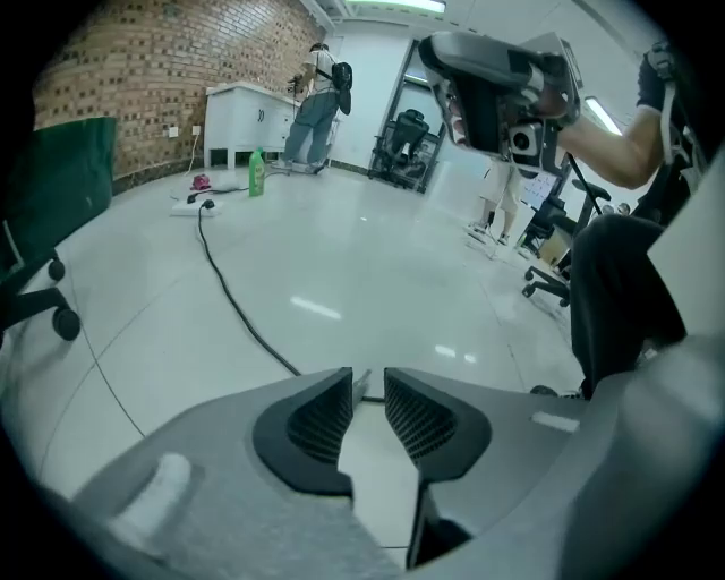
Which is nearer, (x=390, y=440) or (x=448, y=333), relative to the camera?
(x=390, y=440)

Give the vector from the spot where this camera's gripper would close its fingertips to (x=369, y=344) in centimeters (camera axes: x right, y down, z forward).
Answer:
(0.0, 4.5, 16.6)

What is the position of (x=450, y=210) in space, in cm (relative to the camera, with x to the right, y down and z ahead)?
(106.7, -95.4, 191.3)

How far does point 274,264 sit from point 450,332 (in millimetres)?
423

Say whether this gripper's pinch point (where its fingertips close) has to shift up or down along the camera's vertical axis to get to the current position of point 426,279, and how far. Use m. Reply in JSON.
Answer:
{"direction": "up", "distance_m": 0.073}

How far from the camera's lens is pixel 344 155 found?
2.337 metres

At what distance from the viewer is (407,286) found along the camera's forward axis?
0.434 metres

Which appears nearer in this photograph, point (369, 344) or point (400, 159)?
point (369, 344)

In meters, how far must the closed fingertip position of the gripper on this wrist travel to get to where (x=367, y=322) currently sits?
0.203

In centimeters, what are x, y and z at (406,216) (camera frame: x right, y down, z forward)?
(25.2, -42.6, 99.5)

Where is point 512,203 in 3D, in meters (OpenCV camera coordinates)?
(1.500, -0.843, 1.315)

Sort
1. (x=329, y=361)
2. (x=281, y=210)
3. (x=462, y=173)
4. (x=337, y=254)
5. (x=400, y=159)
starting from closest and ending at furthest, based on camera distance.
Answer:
(x=329, y=361)
(x=337, y=254)
(x=281, y=210)
(x=462, y=173)
(x=400, y=159)

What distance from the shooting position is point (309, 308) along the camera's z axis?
30.0 cm

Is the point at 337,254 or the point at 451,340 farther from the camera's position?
the point at 337,254

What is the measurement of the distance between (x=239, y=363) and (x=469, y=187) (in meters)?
2.445

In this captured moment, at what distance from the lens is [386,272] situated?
0.457 meters

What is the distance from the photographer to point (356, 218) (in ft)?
2.399

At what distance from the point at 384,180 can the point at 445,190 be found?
1099 mm

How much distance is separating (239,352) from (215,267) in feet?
0.703

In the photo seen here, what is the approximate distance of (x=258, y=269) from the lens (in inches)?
13.30

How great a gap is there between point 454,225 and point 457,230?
0.147 m

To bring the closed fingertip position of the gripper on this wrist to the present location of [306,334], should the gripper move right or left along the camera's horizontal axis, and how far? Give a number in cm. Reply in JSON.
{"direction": "left", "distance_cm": 10.2}

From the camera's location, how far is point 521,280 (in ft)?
2.659

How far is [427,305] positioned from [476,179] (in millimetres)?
2145

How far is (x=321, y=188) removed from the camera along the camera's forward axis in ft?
3.411

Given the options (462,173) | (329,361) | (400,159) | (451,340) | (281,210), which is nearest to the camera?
(329,361)

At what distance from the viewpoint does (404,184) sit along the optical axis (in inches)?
101.69
